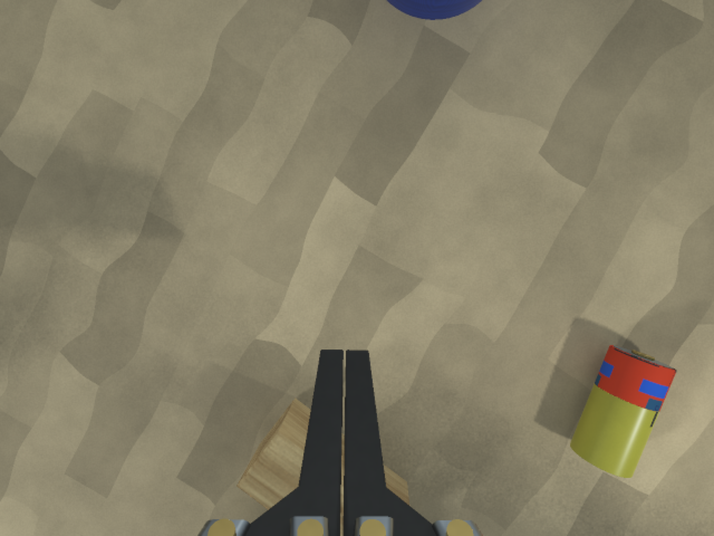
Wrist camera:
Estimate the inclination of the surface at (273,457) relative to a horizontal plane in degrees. 0 degrees
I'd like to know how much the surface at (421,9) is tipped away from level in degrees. 85 degrees
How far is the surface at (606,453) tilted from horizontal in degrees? 27 degrees
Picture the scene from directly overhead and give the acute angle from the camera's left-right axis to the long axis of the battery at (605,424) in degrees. 71 degrees
